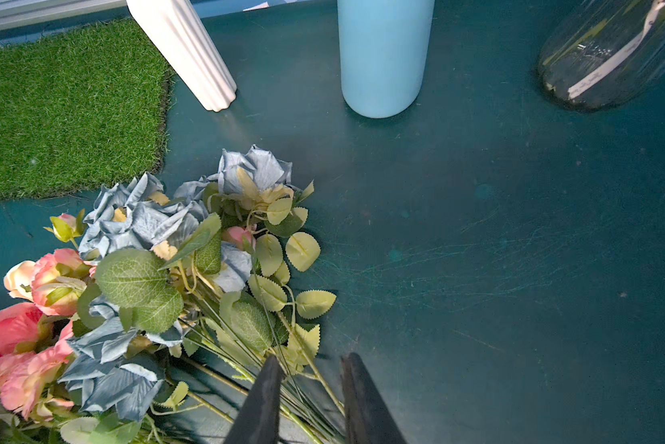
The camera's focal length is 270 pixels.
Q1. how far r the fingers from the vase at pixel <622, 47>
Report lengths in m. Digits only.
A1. 0.348

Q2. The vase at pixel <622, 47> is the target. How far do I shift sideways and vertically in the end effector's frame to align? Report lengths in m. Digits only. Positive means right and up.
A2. (0.263, 0.108)

